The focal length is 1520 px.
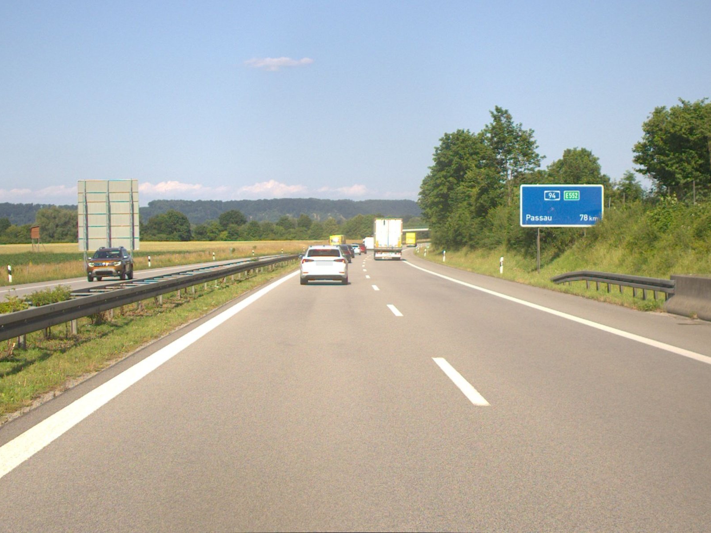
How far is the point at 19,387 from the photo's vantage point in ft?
48.6

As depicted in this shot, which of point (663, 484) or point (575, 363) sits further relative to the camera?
point (575, 363)

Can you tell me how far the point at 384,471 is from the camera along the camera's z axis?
33.3 feet

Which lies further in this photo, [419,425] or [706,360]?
[706,360]

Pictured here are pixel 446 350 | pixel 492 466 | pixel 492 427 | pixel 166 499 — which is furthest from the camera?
pixel 446 350

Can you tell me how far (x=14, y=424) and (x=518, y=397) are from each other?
16.3 ft

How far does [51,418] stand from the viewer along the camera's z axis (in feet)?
42.3

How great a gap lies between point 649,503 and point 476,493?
40.9 inches

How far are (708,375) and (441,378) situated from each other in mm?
3187

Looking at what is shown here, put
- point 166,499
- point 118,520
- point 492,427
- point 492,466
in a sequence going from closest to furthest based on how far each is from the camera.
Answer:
point 118,520 → point 166,499 → point 492,466 → point 492,427

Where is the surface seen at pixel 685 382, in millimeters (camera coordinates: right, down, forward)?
(3646, 1277, 16889)

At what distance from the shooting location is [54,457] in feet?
34.8

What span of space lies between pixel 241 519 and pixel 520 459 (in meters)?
2.93

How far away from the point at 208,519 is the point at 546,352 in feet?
43.3

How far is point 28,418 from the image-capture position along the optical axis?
12905 millimetres

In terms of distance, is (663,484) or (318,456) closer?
(663,484)

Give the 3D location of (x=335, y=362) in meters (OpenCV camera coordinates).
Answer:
(-0.25, 1.19, 19.04)

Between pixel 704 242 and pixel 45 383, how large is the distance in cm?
3916

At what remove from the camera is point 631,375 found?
17645mm

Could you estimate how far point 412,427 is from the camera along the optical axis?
41.0 feet

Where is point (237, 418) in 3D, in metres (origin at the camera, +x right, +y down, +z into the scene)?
(-1.02, 1.30, 13.10)

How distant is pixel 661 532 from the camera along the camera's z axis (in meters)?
8.07

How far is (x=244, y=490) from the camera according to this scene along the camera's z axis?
936 centimetres
